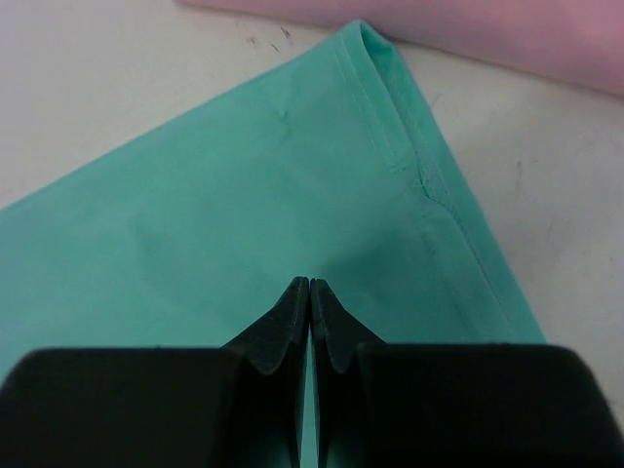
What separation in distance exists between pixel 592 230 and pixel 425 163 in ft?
0.252

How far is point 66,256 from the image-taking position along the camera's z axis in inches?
7.43

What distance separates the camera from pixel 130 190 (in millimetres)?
188

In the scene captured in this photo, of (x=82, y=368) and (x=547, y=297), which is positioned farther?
(x=547, y=297)

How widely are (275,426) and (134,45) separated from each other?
0.657 feet

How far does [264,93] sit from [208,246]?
0.255ft

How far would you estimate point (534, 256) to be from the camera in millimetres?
166

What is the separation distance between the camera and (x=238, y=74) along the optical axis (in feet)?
0.609

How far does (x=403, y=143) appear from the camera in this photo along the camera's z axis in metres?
0.174

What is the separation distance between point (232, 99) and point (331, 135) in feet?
0.169

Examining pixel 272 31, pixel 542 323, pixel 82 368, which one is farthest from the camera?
pixel 272 31

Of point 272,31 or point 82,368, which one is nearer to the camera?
point 82,368

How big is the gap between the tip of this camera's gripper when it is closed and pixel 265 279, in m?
0.033

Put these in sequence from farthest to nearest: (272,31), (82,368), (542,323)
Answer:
(272,31)
(542,323)
(82,368)

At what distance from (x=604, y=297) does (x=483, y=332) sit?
5.3cm

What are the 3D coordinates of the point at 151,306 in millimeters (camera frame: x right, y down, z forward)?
(-76, 35, 183)

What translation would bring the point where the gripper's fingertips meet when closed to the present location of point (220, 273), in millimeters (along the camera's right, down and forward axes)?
(-39, 0, 31)

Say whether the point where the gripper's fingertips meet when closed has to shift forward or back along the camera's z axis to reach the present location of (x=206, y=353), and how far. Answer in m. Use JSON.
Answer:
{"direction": "back", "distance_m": 0.113}

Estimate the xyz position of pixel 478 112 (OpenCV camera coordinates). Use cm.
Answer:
(7.6, -5.4, 17.2)

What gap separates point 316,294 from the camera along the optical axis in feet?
0.400

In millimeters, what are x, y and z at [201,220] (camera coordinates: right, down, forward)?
(-52, -6, 183)

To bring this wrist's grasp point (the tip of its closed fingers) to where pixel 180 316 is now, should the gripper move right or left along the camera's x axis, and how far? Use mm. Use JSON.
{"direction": "left", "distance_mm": 58}

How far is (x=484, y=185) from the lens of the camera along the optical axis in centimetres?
17.0

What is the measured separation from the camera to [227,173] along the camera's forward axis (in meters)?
0.183

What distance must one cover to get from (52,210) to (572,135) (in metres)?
0.249

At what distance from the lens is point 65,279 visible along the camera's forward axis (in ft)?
0.617
